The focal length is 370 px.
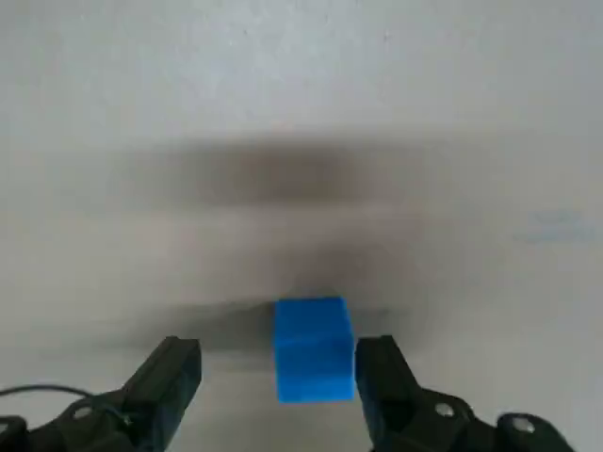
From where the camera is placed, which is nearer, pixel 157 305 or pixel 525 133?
pixel 525 133

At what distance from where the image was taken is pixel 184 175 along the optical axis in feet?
0.542

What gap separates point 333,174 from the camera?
16.7cm

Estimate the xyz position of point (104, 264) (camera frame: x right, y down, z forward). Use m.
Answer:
(-0.098, 0.017, 0.178)

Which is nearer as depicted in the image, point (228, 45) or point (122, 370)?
point (228, 45)

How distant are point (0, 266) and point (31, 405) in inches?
3.36

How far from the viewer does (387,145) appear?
0.164 m

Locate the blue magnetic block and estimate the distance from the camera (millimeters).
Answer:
[314,348], 155 millimeters

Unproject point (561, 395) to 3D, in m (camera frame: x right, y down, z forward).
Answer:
(0.152, 0.098, 0.214)

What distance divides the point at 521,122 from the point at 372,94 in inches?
2.73

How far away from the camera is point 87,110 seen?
155 millimetres

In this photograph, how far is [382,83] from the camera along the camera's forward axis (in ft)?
0.511

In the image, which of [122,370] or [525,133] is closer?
[525,133]

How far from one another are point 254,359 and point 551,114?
0.188 metres

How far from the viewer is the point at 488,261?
18.4 centimetres

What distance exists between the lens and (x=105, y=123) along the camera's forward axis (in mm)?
157

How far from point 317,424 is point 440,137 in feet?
0.568

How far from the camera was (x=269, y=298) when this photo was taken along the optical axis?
186 millimetres
